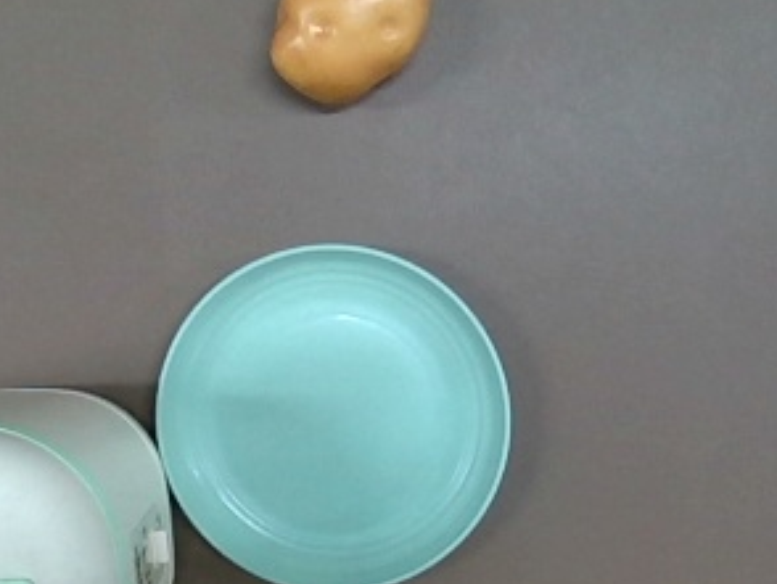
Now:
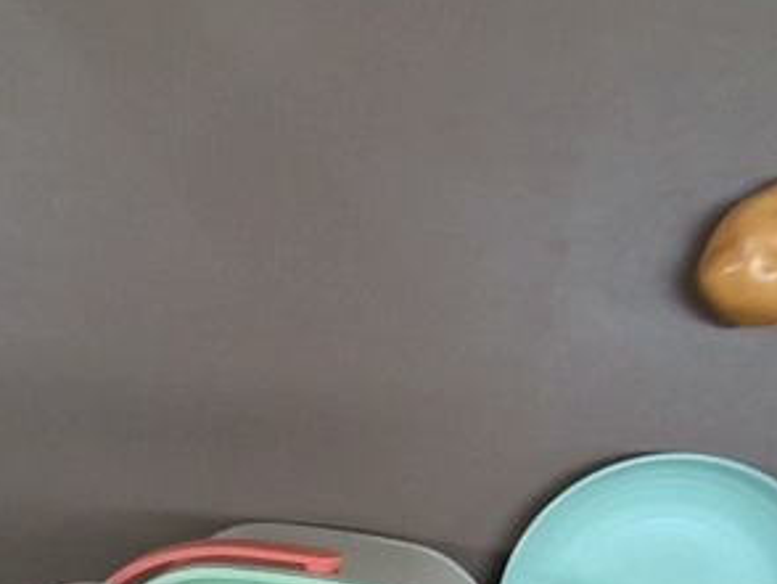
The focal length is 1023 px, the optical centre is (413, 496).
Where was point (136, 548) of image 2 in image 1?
out of view
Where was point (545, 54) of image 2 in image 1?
out of view
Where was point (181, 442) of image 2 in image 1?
out of view
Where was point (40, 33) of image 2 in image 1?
out of view
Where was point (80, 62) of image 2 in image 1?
out of view
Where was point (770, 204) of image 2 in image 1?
out of view
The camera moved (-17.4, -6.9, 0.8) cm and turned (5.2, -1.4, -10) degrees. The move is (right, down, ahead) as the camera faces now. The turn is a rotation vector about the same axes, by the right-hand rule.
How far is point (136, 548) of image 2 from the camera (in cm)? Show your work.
In image 1: out of view, so can't triangulate
Depth by eye ≈ 60.0 cm
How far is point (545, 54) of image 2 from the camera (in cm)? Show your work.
In image 1: out of view, so can't triangulate
Depth by eye ≈ 54.7 cm
